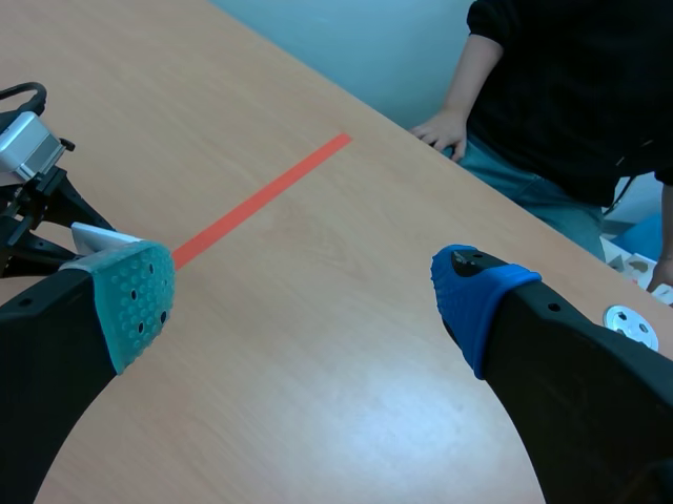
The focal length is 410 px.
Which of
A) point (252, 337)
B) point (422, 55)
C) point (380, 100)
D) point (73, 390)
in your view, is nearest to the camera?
point (73, 390)

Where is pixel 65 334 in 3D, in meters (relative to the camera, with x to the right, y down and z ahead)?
(-0.059, 0.018, 0.087)

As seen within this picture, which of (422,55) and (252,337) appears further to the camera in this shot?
(422,55)

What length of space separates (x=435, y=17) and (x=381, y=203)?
64.5 centimetres

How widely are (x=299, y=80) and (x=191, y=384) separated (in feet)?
1.633

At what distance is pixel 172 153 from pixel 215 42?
268 millimetres

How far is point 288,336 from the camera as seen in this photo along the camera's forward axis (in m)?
0.408

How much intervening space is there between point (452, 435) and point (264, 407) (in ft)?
0.595

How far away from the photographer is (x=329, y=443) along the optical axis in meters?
0.360

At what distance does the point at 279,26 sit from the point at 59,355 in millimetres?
1166

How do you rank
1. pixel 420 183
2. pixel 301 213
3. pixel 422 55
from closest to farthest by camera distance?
1. pixel 301 213
2. pixel 420 183
3. pixel 422 55

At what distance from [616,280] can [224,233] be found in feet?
1.791

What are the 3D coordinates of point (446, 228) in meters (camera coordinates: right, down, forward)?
(0.139, -0.029, 0.554)

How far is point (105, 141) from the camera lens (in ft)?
1.594

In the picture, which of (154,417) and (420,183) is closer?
(154,417)

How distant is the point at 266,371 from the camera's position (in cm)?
38.2

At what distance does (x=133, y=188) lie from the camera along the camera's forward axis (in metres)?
0.457

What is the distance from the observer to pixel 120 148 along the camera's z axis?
0.485m

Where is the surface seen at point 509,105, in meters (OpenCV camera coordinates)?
(0.325, -0.283, 0.800)

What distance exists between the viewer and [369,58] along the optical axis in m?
1.069

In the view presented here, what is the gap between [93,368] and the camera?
97 mm

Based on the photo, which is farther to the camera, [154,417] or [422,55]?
[422,55]

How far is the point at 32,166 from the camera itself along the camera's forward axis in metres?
0.255
